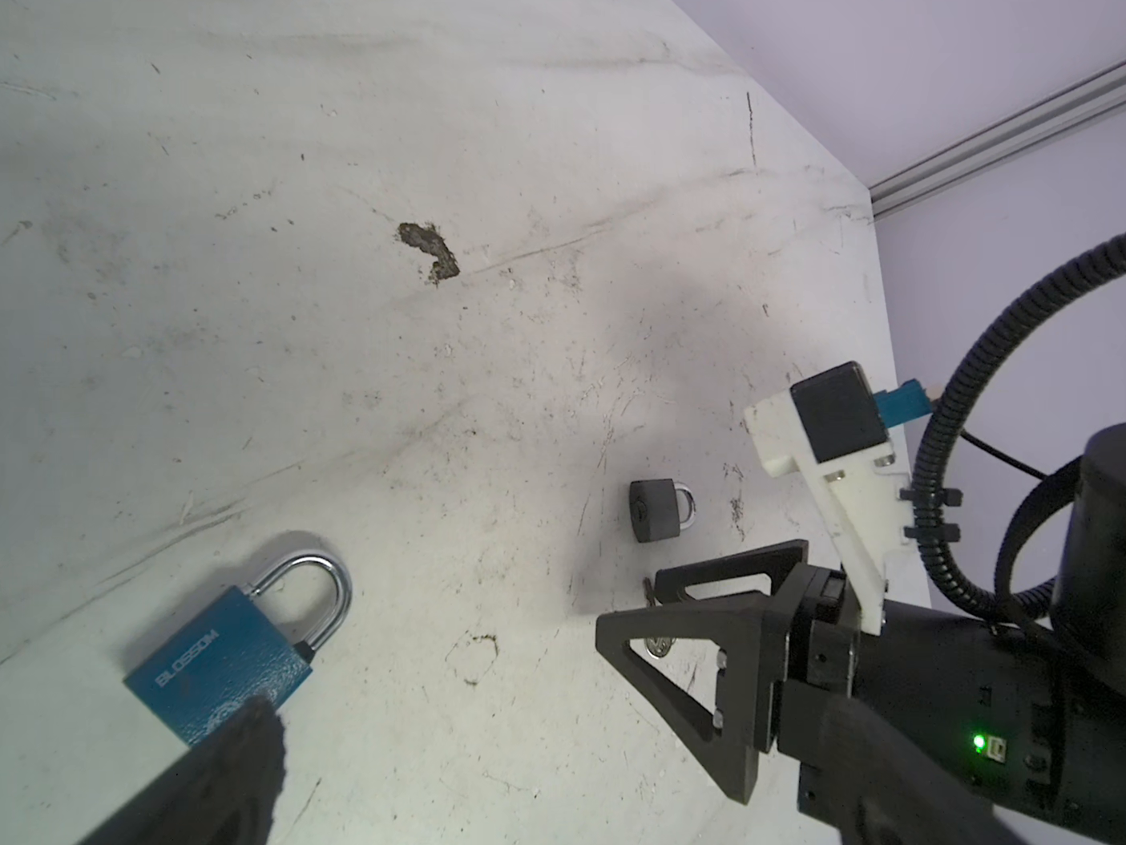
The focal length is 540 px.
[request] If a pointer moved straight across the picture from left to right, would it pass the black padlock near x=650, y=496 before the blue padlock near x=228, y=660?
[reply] no
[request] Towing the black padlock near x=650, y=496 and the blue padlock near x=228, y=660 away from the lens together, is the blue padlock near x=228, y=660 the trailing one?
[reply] yes
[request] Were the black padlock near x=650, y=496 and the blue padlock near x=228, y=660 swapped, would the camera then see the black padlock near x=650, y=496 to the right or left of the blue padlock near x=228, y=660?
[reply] left
